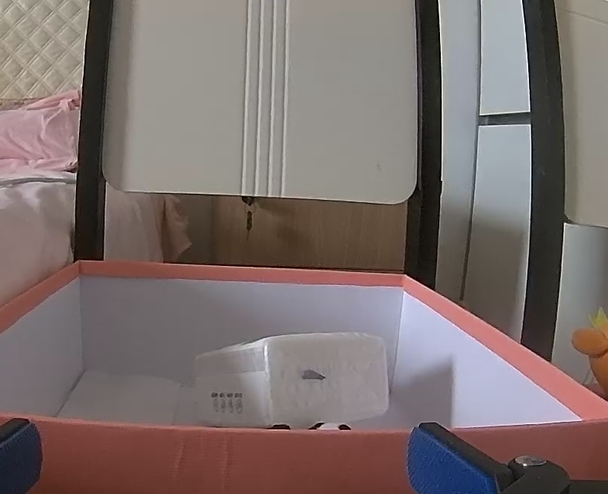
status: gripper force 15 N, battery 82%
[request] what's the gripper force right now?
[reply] 15 N
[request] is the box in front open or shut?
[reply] open
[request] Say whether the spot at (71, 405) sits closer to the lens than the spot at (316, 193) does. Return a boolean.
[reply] True
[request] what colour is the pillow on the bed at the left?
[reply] pink
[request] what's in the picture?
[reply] An open box with a white plastic-wrapped pack inside sits in front of a chair back, with a bed and cabinets behind and blue gripper tips at the bottom corners.
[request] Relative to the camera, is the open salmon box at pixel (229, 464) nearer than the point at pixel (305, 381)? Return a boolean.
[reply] True
